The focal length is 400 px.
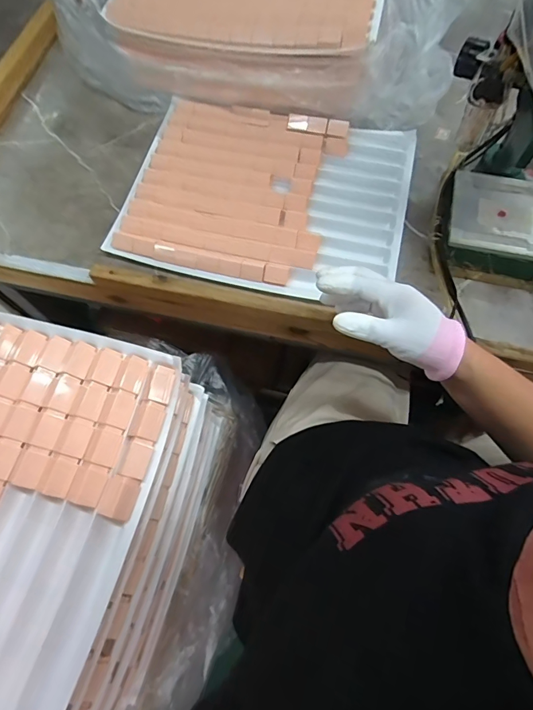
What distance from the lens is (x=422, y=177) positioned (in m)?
0.597

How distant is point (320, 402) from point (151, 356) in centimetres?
23.5

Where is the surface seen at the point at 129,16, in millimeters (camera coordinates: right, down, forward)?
(-202, -499, 594)

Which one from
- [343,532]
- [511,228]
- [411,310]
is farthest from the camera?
[511,228]

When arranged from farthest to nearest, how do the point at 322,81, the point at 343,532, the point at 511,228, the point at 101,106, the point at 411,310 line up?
1. the point at 101,106
2. the point at 322,81
3. the point at 511,228
4. the point at 411,310
5. the point at 343,532

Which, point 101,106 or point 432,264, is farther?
point 101,106

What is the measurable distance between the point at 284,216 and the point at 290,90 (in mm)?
191

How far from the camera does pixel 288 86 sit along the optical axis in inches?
22.76

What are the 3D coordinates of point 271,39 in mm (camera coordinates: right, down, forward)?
(7, -427, 545)

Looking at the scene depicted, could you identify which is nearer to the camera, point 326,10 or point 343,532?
point 343,532

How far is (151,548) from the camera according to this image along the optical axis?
454 mm

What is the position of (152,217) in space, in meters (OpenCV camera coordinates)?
(-0.159, -0.191, 0.560)

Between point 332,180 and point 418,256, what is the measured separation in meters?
0.168

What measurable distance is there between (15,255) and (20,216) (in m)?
0.063

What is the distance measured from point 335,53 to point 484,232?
0.311 metres

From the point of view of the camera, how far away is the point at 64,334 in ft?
1.414

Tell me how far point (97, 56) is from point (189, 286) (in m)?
0.430

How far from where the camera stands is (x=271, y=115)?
61.6 centimetres

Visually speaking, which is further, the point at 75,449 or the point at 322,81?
the point at 322,81

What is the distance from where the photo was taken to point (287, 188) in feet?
1.910

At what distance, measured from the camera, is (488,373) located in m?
0.370

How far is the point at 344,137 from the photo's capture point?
61.2 centimetres

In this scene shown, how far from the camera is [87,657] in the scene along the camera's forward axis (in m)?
0.360
